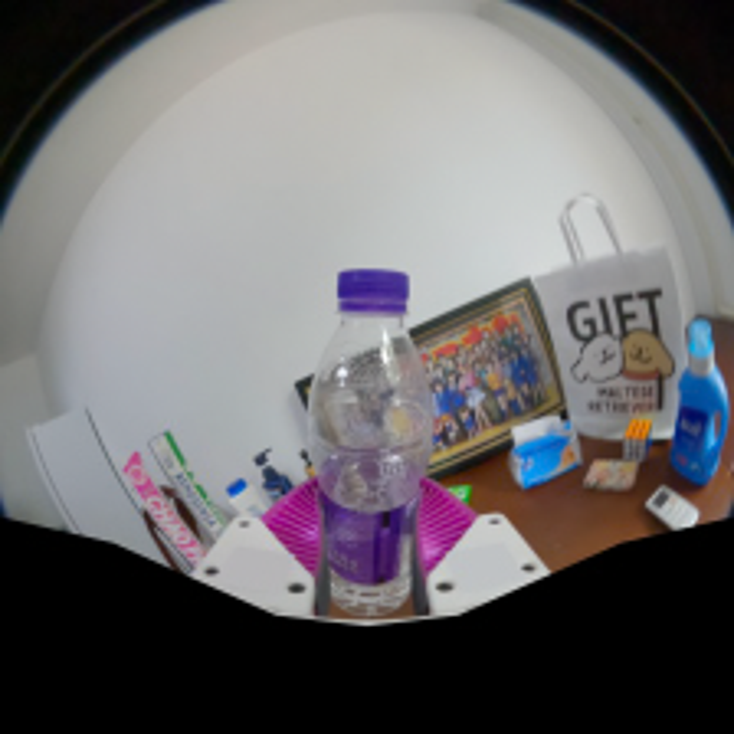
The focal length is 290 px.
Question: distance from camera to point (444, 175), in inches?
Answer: 23.2 in

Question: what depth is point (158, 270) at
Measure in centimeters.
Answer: 69.9 cm

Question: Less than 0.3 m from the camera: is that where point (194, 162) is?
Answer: no

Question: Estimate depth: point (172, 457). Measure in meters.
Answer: 0.500 m

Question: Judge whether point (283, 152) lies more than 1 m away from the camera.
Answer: no

